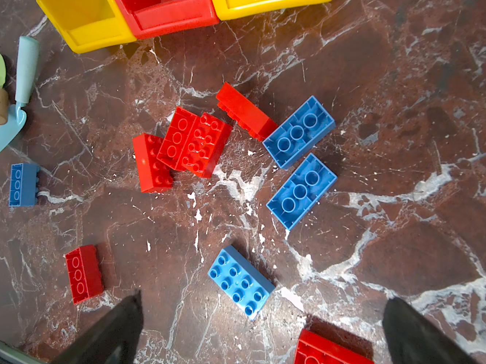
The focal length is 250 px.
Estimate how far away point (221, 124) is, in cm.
26.9
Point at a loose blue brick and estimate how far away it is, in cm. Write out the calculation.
Pixel: (240, 279)
Edge pixels: (215, 258), (264, 304)
Apparent span = sqrt((264 - 215)^2 + (304 - 258)^2) = 67 px
True span ≈ 6.3 cm
Distance from the camera = focal length * true span / apparent span = 250 * 6.3 / 67 = 23.5 cm
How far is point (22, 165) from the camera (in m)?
0.390
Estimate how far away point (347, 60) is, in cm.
24.4
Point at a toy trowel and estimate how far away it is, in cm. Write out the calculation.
Pixel: (20, 98)
Edge pixels: (2, 149), (34, 39)
Apparent span = sqrt((34 - 2)^2 + (149 - 39)^2) = 115 px
True span ≈ 18.3 cm
Distance from the camera = focal length * true span / apparent span = 250 * 18.3 / 115 = 39.8 cm
